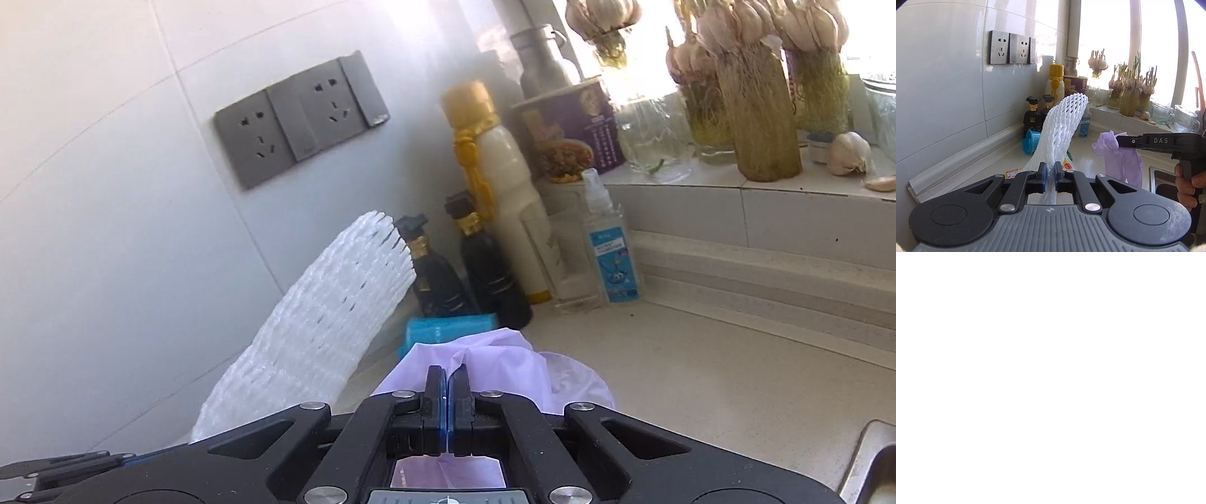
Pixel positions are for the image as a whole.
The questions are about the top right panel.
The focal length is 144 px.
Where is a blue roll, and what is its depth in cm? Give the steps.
Pixel: (1029, 141)
Edge pixels: (1026, 153), (1033, 130)
Size in pixels = sqrt((1033 - 1026)**2 + (153 - 130)**2) = 24 px
Physical size ~ 6.7 cm
Depth = focal length * physical size / size in pixels = 144 * 6.7 / 24 = 40.2 cm
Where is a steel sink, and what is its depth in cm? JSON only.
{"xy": [1155, 174], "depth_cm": 33.9}
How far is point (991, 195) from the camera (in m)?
0.067
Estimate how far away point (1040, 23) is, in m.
0.381
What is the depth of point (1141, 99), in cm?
43.5
